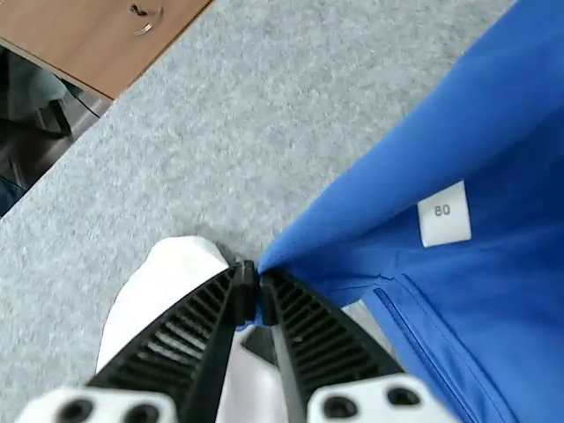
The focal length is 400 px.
Question: Estimate the true distance between the spot at pixel <320, 62> and the spot at pixel <346, 27>.
Options: 0.065 meters | 0.032 meters
Answer: 0.032 meters

Question: Tell me the distance from the viewpoint to the spot at pixel <140, 172>.
Options: 0.089 meters | 0.402 meters | 0.189 meters
Answer: 0.402 meters

Question: Estimate how far from the lens the spot at pixel <320, 62> is.
Options: 0.696 meters | 0.322 meters
Answer: 0.322 meters

Question: How much farther away does the spot at pixel <188, 219> sit than the spot at pixel <207, 334>?
Options: 0.265 meters | 0.073 meters | 0.139 meters
Answer: 0.265 meters

